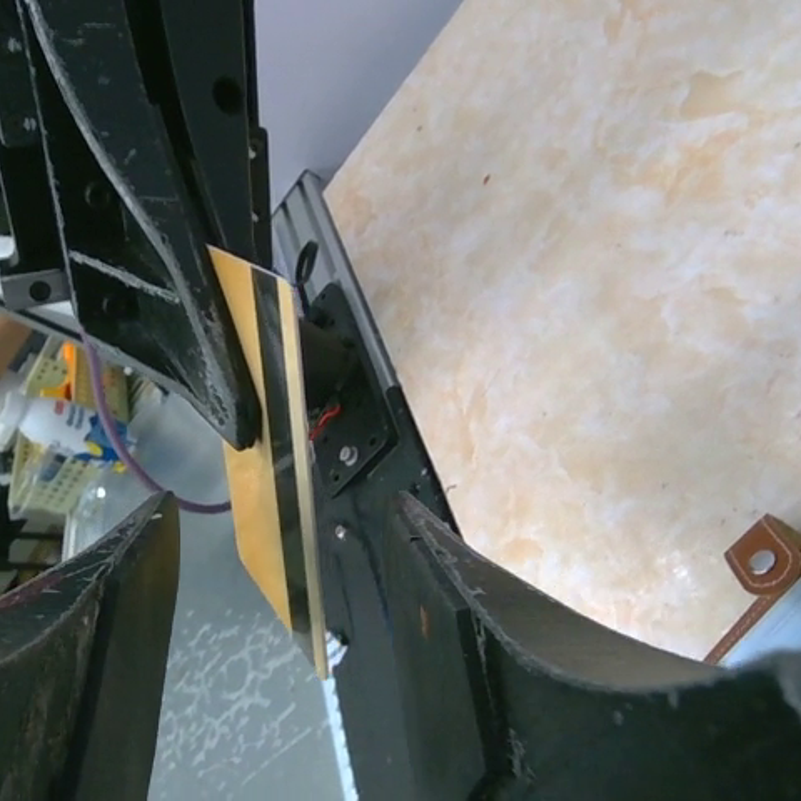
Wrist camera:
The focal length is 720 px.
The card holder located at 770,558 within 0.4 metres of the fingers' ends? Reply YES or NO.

YES

